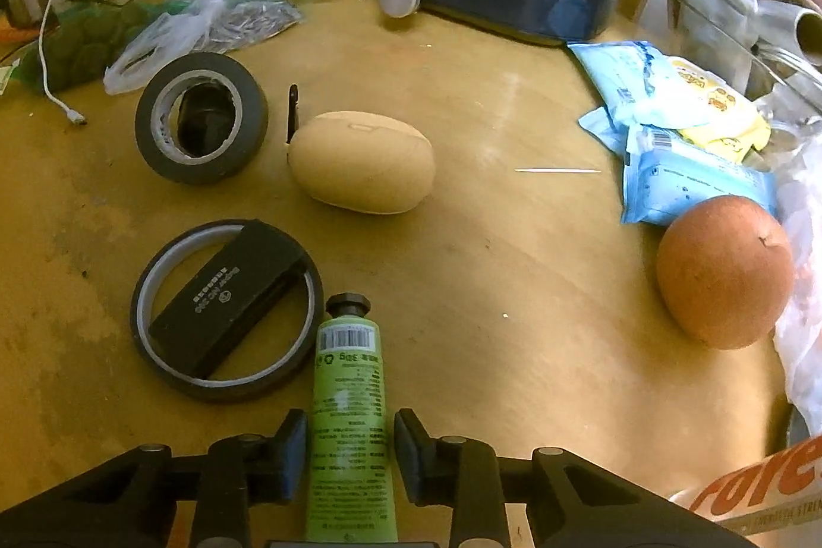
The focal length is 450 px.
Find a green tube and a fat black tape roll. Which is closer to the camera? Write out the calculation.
Green tube: pixel (350, 505), depth ≈ 11.8 cm
Fat black tape roll: pixel (222, 116), depth ≈ 22.1 cm
Comparison: 11.8 < 22.1
Closer to the camera: green tube
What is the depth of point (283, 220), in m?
0.221
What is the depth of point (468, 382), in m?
0.180
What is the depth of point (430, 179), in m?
0.197
